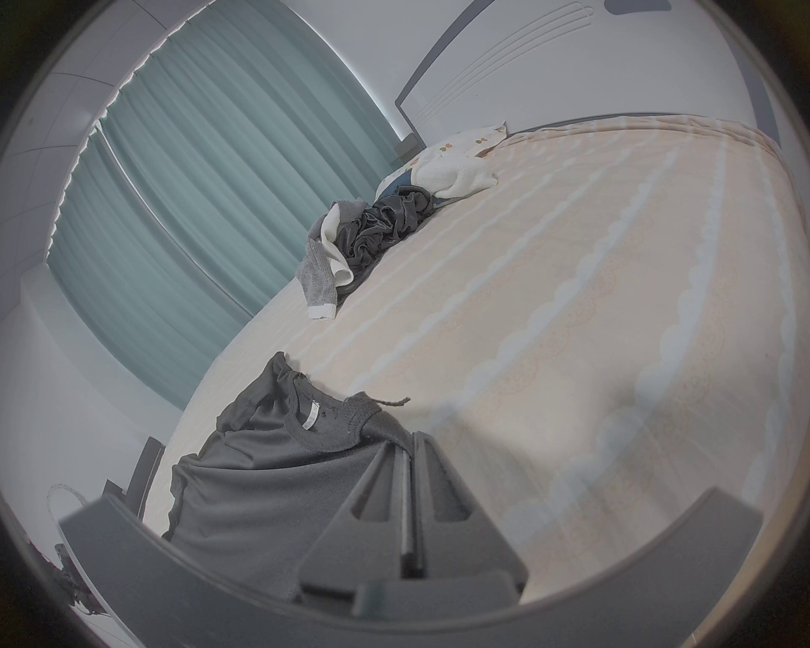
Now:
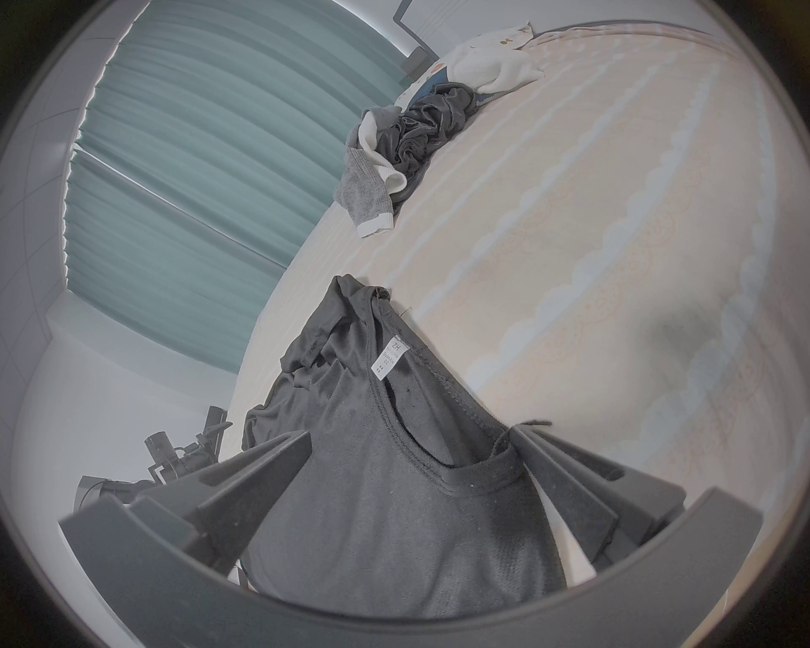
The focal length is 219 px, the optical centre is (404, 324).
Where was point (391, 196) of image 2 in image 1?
[337, 289]
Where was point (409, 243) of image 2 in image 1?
[337, 340]
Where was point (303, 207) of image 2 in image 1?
[280, 261]
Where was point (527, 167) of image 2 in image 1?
[438, 289]
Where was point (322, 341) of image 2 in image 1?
[250, 411]
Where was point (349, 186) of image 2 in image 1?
[306, 271]
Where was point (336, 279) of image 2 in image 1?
[274, 357]
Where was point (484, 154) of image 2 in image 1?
[417, 265]
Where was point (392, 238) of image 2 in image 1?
[329, 329]
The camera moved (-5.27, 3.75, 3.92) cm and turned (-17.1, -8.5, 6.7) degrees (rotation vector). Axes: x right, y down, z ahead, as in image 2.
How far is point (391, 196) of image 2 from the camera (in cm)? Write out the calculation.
Same point in image 1: (337, 289)
Lens distortion: too large to triangulate
Depth: about 30.4 cm
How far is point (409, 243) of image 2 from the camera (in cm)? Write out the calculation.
Same point in image 1: (337, 340)
Lens distortion: small
Corrected for the turn = (337, 340) rotated by (17.1, 8.5, -6.7) degrees = (369, 280)
Shift in x = 369 - 409 = -40 px
Pixels from centre = 369 - 404 = -35 px
Depth = (focal length * move right - pixels from centre * move ahead) / shift = (219 * (-5.27) - (-35) * 3.92) / (-40) = (-1154.13 - (-137.2)) / (-40) = -1016.93 / (-40) = 25.4 cm
